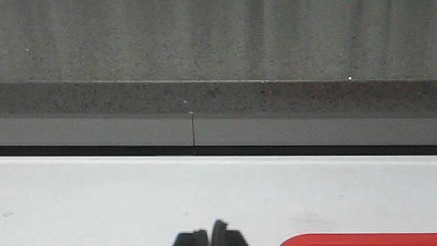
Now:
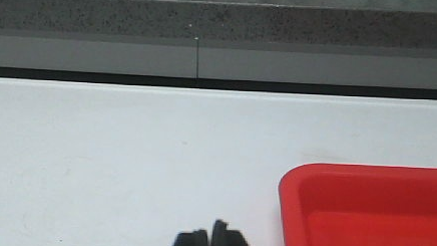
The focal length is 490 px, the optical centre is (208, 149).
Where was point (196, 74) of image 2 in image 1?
[194, 143]
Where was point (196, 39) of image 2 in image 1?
[191, 113]
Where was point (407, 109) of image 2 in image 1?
[388, 166]
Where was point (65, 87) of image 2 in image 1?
[72, 163]
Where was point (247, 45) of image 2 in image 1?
[237, 116]
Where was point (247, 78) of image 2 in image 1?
[239, 144]
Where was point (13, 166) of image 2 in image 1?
out of view
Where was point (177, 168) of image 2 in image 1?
hidden
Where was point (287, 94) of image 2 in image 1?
[277, 157]
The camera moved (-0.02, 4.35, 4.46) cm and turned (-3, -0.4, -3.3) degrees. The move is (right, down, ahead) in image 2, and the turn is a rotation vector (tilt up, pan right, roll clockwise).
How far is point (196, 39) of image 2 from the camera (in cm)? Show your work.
Same point in image 1: (191, 113)
Lens distortion: small
Corrected for the turn = (191, 113) rotated by (3, 0.4, 3.3) degrees = (197, 86)
Parallax in y = 86 − 39 = 47 px
Pixels from centre = 86 − 149 = -63 px
Depth = (focal length × move down − pixels from centre × move ahead) / parallax = (490 × 4.35 − (-63) × 4.46) / 47 = (2131.5 − (-280.98)) / 47 = 2412.48 / 47 = 51.3 cm
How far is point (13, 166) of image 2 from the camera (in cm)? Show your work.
Same point in image 1: out of view, so can't triangulate
Depth ≈ 41.7 cm
